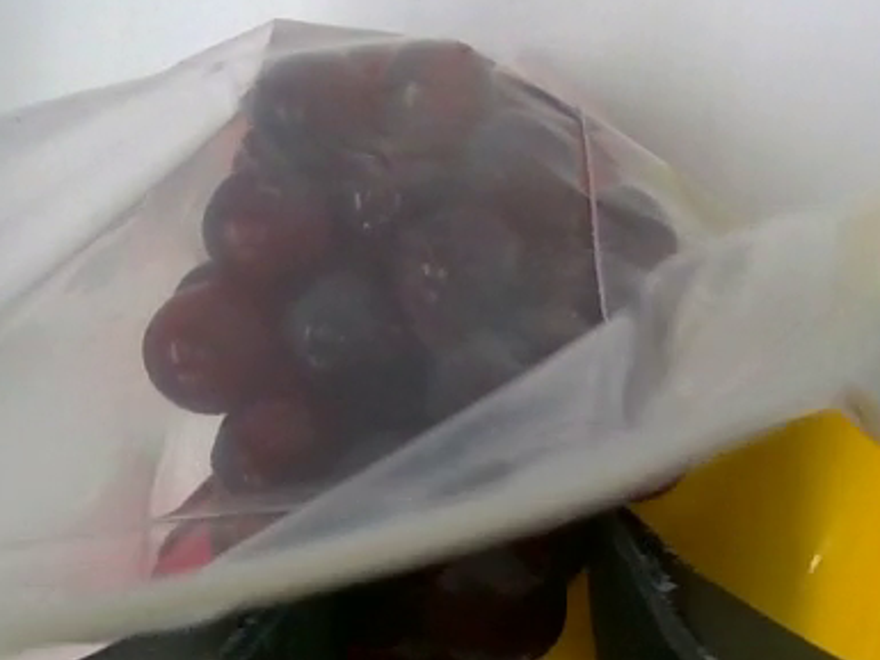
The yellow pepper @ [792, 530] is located 5.3 cm from the end effector's fingertips.
